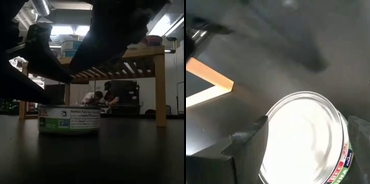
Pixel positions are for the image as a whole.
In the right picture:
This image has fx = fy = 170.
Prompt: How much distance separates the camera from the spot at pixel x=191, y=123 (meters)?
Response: 0.347 m, roughly.

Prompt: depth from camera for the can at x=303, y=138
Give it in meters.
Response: The can at x=303, y=138 sits about 0.137 m away.

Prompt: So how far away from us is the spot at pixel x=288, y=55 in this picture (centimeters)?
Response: I'd say 25.0 cm.

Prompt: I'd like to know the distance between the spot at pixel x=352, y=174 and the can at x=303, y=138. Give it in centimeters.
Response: About 4.8 cm.

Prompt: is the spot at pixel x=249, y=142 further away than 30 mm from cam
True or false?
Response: true

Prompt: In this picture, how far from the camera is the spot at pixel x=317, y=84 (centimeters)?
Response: I'd estimate 19.0 cm.

